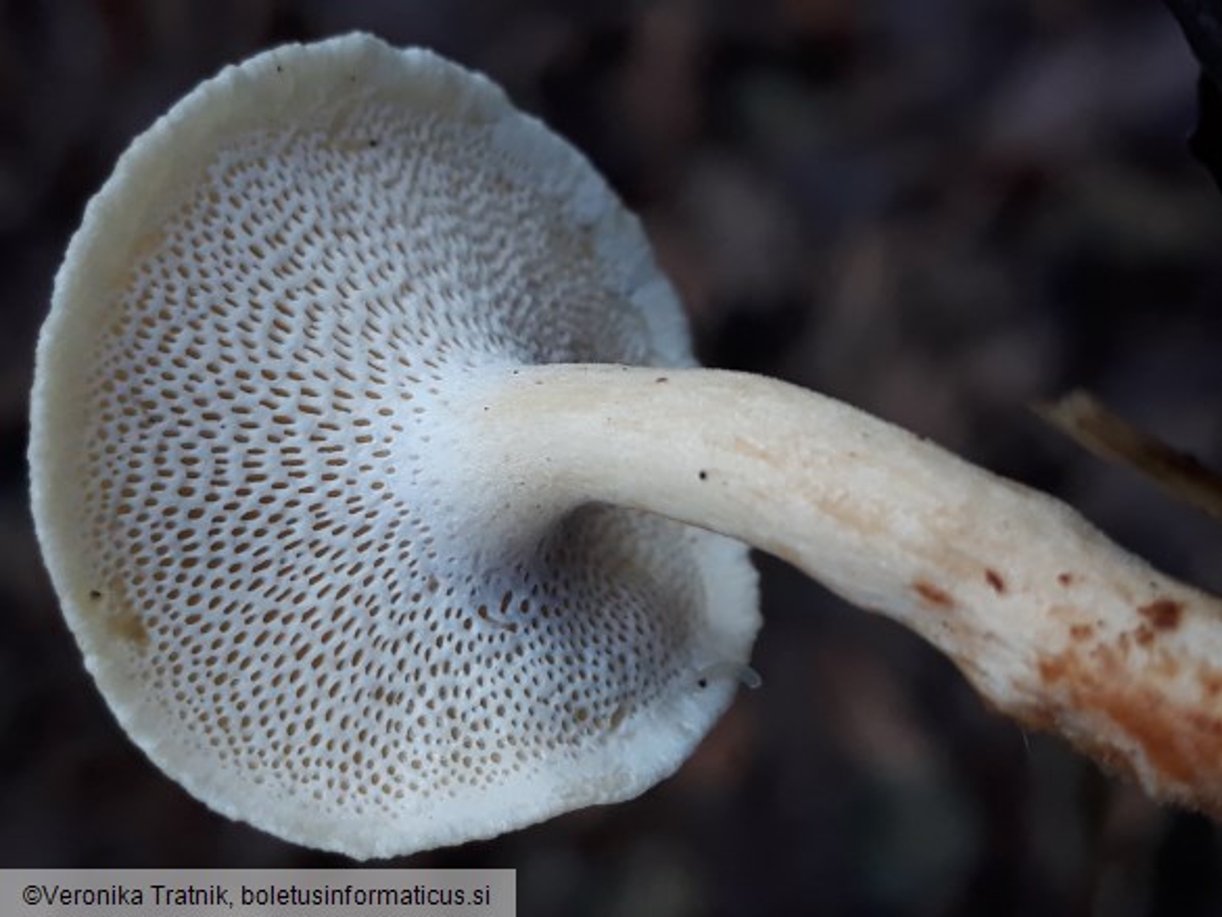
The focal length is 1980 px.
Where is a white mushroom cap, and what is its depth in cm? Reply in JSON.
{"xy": [333, 462], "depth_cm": 10.0}
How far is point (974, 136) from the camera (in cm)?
13.2
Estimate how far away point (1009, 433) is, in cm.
13.0
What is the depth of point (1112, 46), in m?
0.129
